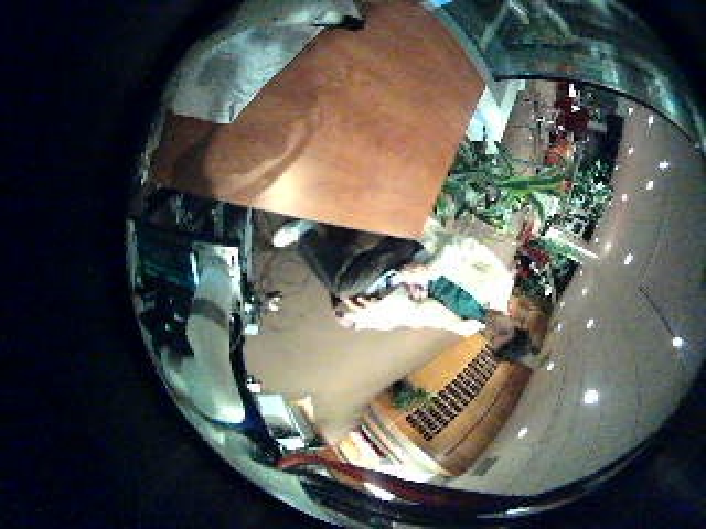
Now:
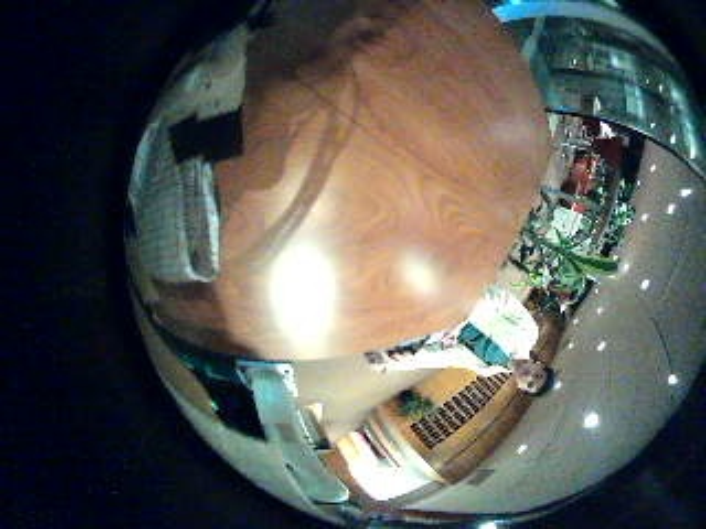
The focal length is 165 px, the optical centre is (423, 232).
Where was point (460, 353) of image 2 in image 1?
[432, 310]
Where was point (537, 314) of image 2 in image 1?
[522, 299]
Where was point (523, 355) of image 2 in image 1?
[498, 307]
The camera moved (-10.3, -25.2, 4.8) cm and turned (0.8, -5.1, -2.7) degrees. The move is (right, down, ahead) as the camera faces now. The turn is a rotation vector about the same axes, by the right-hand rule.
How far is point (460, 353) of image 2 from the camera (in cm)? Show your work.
Same point in image 1: (432, 310)
Lens distortion: too large to triangulate
Estimated depth ~ 77.7 cm
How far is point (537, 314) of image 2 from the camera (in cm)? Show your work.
Same point in image 1: (522, 299)
Lens distortion: too large to triangulate
Estimated depth ~ 558.6 cm
